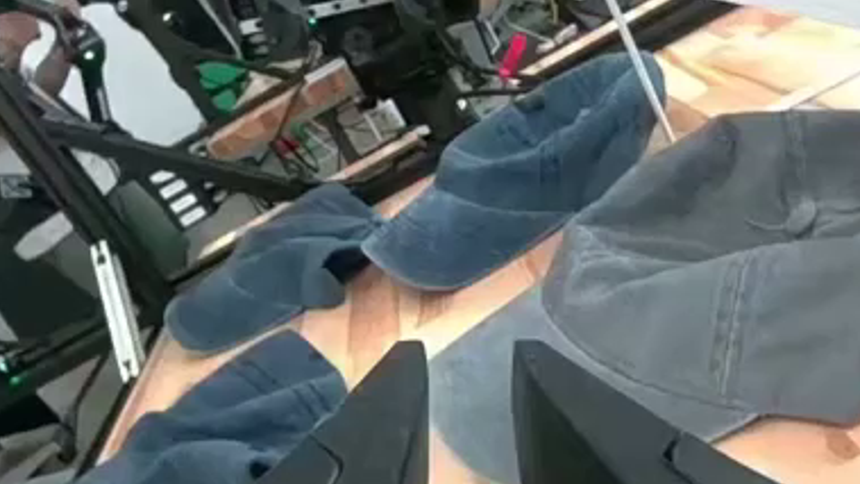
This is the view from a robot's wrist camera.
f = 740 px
1. Would sliding the grey hat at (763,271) a little leftward in the image bring it nearer to the blue denim cap at (545,153)?
Yes
2. Suppose a laser rangefinder on the camera measures both. Which reflection returns later, the grey hat or the blue denim cap at (545,153)?
The blue denim cap
3. Trimming the picture from its left side, which would disappear sooner: the grey hat or the blue denim cap at (545,153)?
The blue denim cap
4. Consider two claims. First: the grey hat is farther from the lens than the blue denim cap at (545,153). Second: the blue denim cap at (545,153) is farther from the lens than the grey hat. Which one is wrong, the second claim or the first claim?
The first claim
